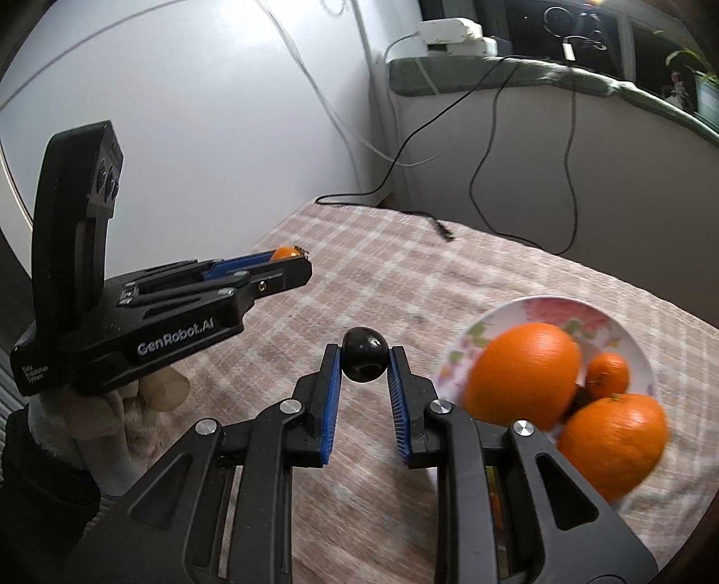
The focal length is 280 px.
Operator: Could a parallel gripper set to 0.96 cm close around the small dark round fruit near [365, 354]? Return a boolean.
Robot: False
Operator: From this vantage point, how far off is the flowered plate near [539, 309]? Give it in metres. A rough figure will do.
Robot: 0.17 m.
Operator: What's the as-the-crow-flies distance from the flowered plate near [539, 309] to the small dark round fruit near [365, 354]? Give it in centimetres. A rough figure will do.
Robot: 15 cm.
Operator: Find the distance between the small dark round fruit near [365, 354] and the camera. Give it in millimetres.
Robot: 110 mm.
